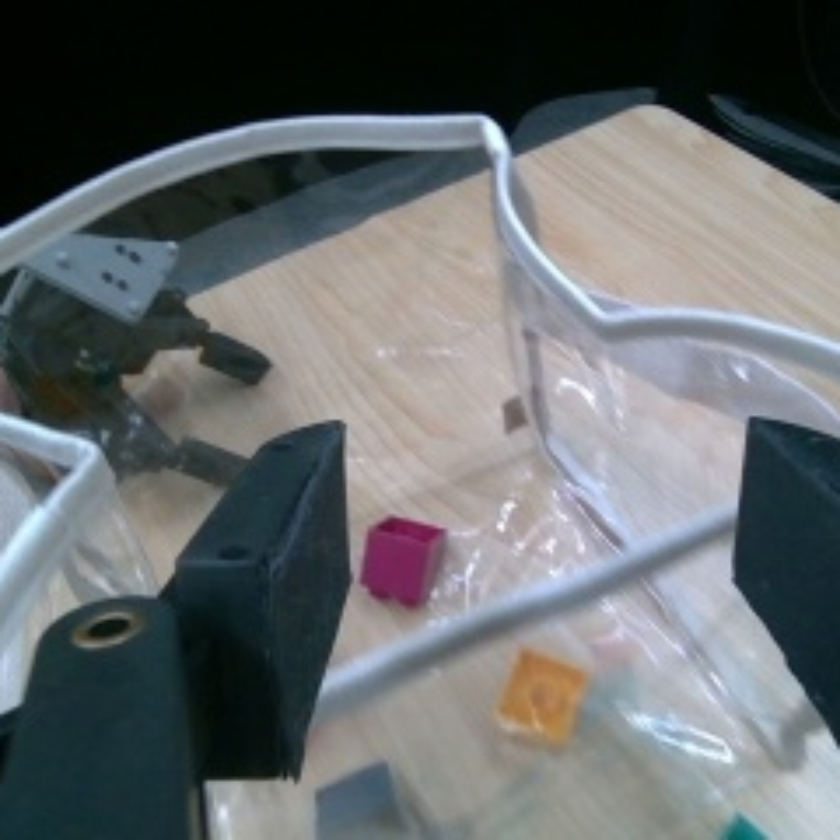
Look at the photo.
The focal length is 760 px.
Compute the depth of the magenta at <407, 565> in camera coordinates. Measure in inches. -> Approx. 14.1 inches
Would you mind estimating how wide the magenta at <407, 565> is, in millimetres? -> Approx. 35 millimetres
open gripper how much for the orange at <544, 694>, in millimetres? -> Approx. 31 millimetres
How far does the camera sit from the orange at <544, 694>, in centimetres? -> Approx. 31.6 centimetres
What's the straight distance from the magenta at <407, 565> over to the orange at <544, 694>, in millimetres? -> Approx. 87 millimetres
